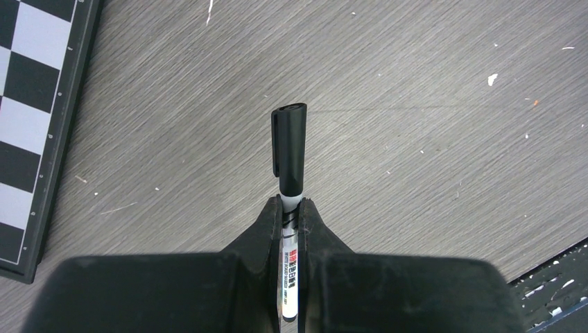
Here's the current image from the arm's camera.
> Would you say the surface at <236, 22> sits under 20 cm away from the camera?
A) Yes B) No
B
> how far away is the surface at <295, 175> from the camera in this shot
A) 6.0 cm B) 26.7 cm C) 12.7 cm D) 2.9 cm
C
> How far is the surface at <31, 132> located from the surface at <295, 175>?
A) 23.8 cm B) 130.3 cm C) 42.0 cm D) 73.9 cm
A
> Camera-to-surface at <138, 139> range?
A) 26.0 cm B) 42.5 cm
A
